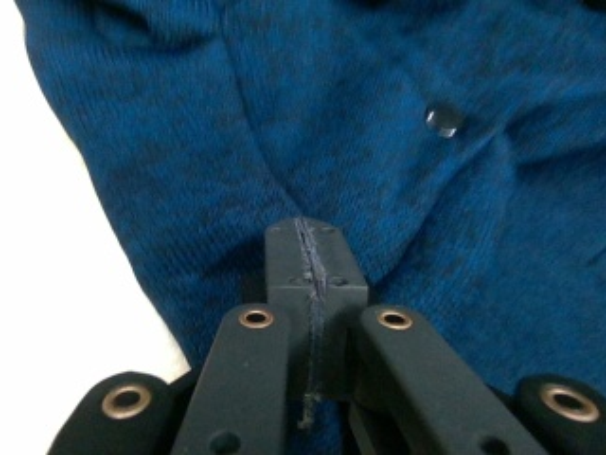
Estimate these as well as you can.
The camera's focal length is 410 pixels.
Query: What's the camera's distance to pixel (563, 366) (m)?
Result: approx. 0.105m
Query: I want to know how far the small shiny snap button at (444, 118) is from pixel (574, 76). I need it in m.
Result: approx. 0.058m
Query: Which sits in front relative to the camera, the small shiny snap button at (444, 118) or pixel (561, 296)?
Result: pixel (561, 296)
Query: Pixel (36, 196) and pixel (449, 97): how much farther off is the second one (m)?
Result: approx. 0.026m
Query: How far is pixel (561, 296) from pixel (36, 196) (m)?
Result: approx. 0.148m
Query: In this image, is pixel (574, 76) over 0.07m away from the camera?
Result: yes
